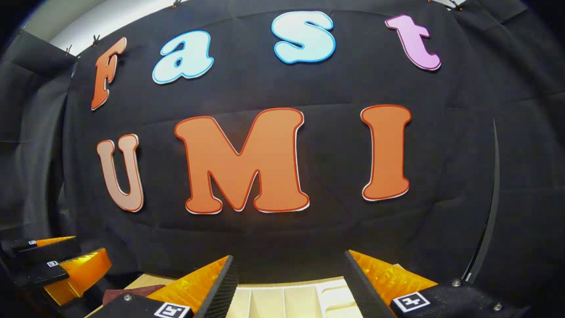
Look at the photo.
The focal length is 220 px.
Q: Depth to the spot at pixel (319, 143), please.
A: It's 56.6 centimeters away.
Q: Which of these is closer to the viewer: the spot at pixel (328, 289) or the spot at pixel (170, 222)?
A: Closer: the spot at pixel (328, 289)
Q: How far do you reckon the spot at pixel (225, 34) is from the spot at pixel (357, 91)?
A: Roughly 47.8 centimeters.
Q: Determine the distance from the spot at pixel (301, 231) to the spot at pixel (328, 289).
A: 22.3 centimeters
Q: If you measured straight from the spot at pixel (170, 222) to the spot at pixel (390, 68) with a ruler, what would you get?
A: It's about 91.2 centimeters.
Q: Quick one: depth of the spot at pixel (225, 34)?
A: It's about 57.4 centimeters away.
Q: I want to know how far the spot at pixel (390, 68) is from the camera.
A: Roughly 53.9 centimeters.
